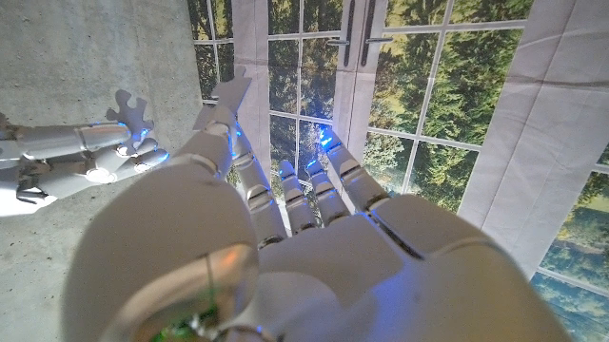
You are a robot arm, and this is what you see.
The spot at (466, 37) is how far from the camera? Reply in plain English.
The depth of the spot at (466, 37) is 39.7 centimetres.
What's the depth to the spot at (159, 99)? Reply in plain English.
The spot at (159, 99) appears at a camera distance of 77.2 centimetres.
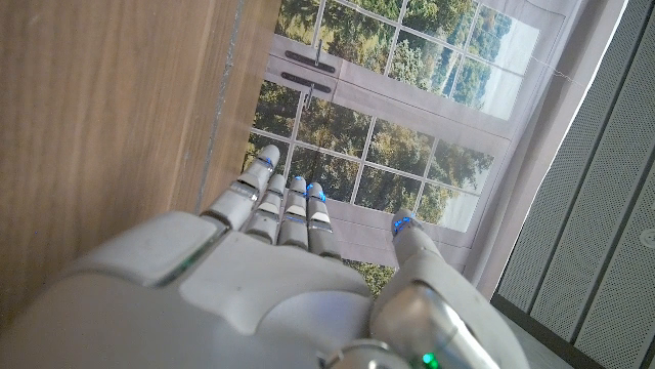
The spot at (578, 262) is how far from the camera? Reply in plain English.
The depth of the spot at (578, 262) is 108.1 centimetres.
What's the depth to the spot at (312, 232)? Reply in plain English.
The spot at (312, 232) appears at a camera distance of 12.6 centimetres.
